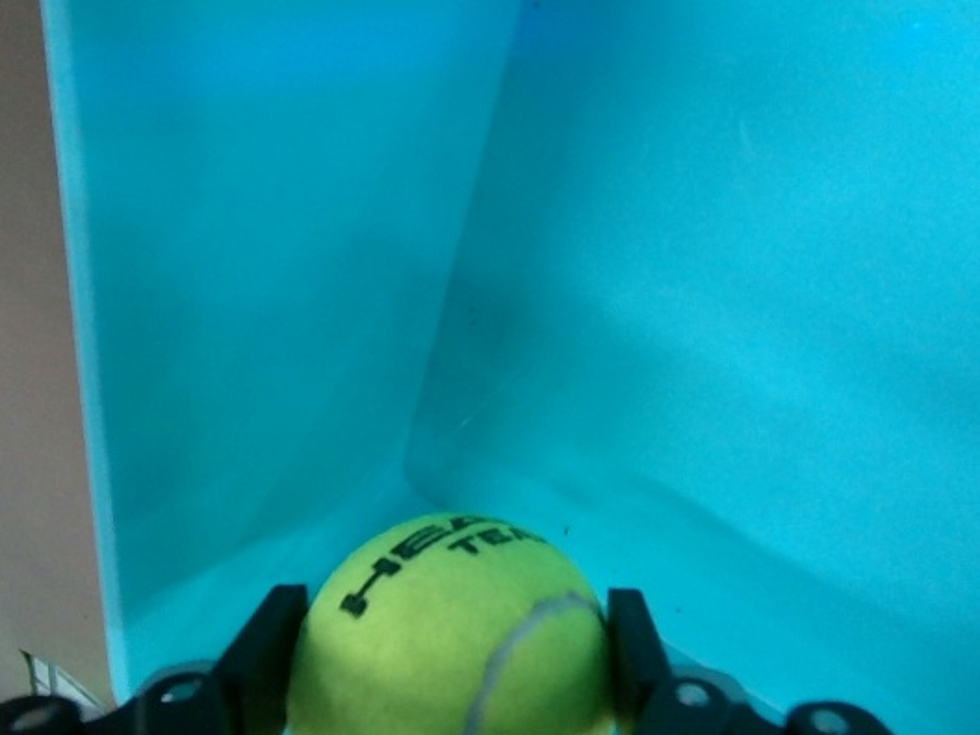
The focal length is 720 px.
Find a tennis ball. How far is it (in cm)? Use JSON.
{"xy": [450, 672], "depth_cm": 12.3}
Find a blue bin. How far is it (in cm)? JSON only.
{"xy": [656, 236], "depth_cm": 16.4}
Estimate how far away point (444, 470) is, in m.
0.227
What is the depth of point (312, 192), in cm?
13.2
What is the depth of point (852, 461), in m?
0.166
